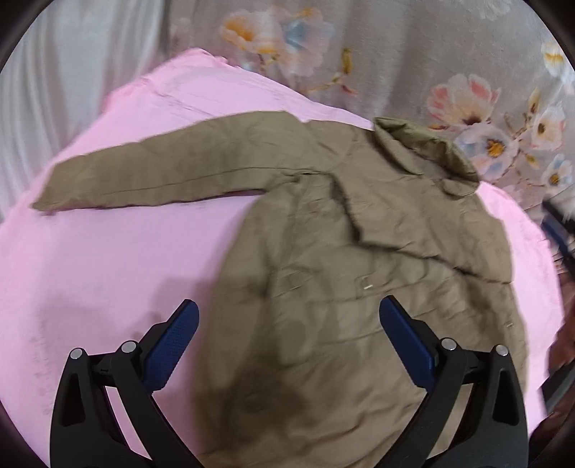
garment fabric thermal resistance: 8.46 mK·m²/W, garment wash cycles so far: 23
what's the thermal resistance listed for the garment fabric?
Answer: 8.46 mK·m²/W
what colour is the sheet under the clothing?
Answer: The sheet is pink.
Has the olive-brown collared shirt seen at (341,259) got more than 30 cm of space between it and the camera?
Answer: No.
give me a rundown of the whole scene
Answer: An olive-brown garment with a collar is laid out on a pink sheet, with one sleeve stretched out to the left and the other folded across the front. Pale curtains, some with a flower print, hang behind it. Two black gripper jaws reach in from the bottom of the view.
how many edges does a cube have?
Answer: A cube has 12 edges.
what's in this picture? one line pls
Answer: A long-sleeved olive-brown garment lying on a pink sheet in front of pale curtains, seen between two black gripper jaws.
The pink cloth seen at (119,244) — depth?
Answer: It's roughly 18.7 cm from the lens.
